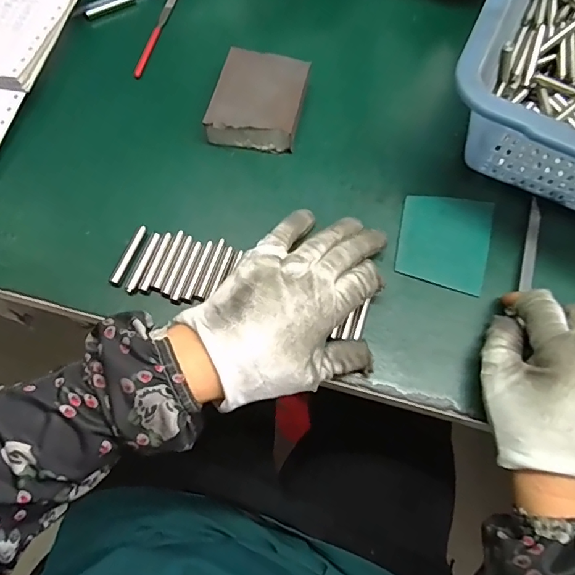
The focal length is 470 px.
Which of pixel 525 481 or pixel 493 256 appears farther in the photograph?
pixel 493 256

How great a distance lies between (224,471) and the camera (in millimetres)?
438

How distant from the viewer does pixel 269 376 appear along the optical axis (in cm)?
28.3

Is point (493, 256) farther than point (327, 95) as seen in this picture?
No

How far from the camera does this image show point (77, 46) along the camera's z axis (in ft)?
1.448

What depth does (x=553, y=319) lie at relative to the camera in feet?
0.937

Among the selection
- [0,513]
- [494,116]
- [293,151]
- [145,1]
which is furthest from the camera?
[145,1]

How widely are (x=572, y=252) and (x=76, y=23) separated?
0.487 m

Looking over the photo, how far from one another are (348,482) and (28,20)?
501mm

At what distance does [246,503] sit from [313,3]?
525 millimetres

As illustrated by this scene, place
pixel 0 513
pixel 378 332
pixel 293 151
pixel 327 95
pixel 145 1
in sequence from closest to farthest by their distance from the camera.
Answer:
pixel 0 513 → pixel 378 332 → pixel 293 151 → pixel 145 1 → pixel 327 95

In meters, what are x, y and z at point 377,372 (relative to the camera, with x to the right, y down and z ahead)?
(0.061, 0.058, 0.321)

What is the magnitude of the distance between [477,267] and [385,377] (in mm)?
111

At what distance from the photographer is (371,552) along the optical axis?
1.293 ft

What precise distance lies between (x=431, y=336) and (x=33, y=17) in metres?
0.436

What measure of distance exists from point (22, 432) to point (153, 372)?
2.92 inches

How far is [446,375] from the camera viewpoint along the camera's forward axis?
32.1cm

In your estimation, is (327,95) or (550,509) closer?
(550,509)

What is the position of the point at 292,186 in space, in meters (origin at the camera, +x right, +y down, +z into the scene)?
(0.004, -0.080, 0.376)

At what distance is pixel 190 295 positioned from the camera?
33.5cm

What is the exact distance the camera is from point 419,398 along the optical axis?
1.032 feet

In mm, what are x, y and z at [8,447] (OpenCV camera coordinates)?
(-146, 84, 249)

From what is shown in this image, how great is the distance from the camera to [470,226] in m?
0.364
